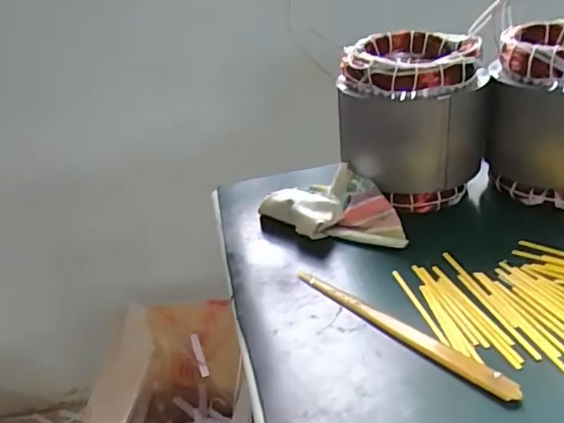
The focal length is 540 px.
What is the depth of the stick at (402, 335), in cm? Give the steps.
Edge pixels: (298, 273), (521, 398)
Actual size ≈ 20.6 cm
Size in pixels = sqrt((521 - 298)^2 + (398 - 273)^2) = 256 px
Depth = focal length * actual size / size in pixels = 540 * 20.6 / 256 = 43.5 cm
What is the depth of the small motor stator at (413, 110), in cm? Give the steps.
Edge pixels: (413, 30), (413, 212)
Actual size ≈ 20.0 cm
Size in pixels = 212 - 30 = 182 px
Depth = focal length * actual size / size in pixels = 540 * 20.0 / 182 = 59.3 cm
